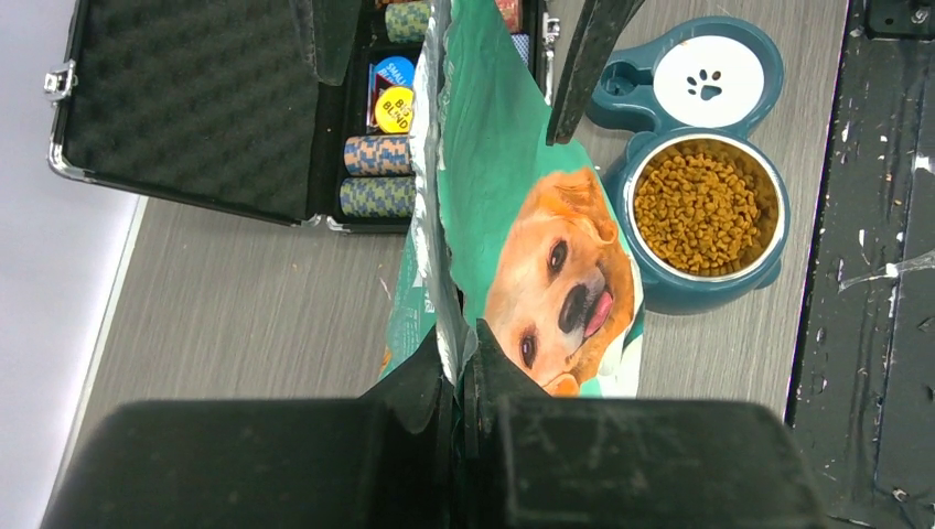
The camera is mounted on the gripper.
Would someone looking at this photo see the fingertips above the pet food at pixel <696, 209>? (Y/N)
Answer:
N.
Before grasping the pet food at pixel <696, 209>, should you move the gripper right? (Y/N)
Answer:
Y
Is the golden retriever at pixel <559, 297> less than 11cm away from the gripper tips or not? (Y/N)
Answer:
Y
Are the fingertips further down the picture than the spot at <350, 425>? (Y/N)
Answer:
N.
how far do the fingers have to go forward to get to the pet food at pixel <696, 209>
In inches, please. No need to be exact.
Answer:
8in forward.
